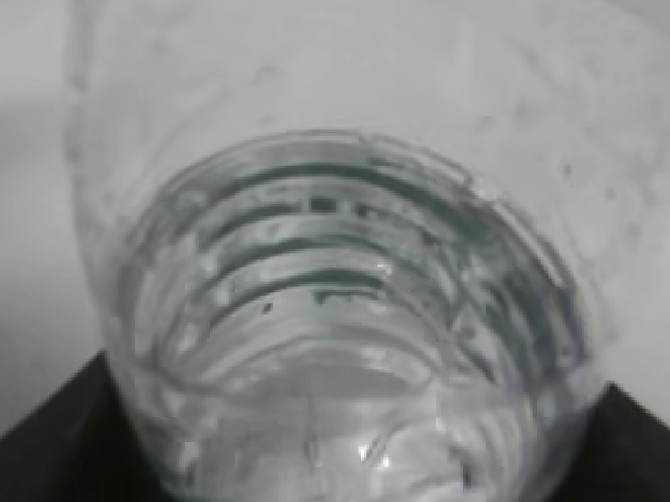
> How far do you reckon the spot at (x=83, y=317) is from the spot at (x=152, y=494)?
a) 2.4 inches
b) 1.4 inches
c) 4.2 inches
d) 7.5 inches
c) 4.2 inches
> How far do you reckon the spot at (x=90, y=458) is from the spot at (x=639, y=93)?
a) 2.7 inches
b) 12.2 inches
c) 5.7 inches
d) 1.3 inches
b) 12.2 inches
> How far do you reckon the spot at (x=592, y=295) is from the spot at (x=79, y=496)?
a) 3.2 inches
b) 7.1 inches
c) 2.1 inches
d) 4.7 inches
b) 7.1 inches
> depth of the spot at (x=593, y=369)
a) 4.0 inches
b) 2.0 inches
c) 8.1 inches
c) 8.1 inches
